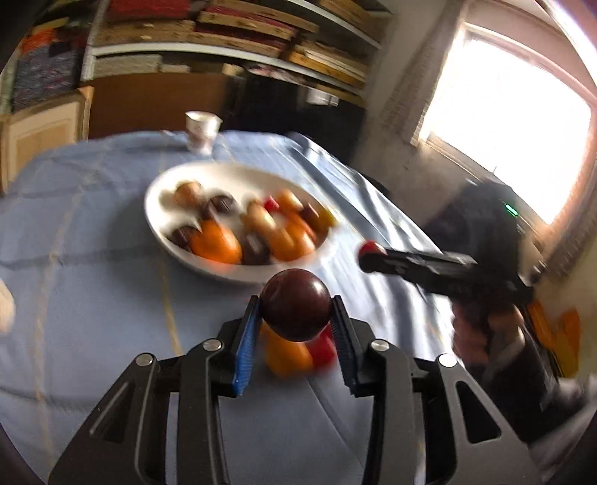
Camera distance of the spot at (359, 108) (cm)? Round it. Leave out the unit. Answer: 142
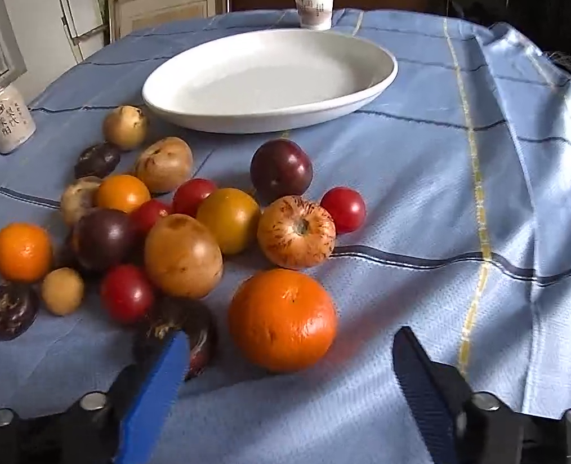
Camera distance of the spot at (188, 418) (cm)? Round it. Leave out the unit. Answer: 13
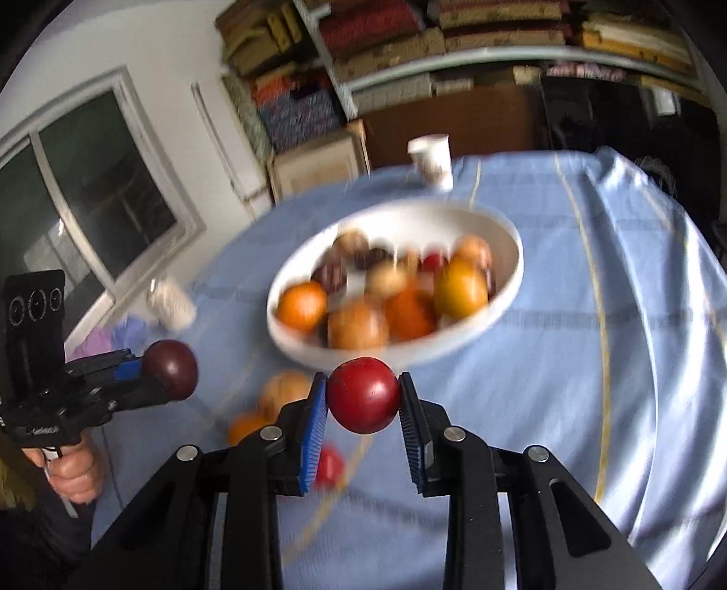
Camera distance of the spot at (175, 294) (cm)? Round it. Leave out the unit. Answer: 38
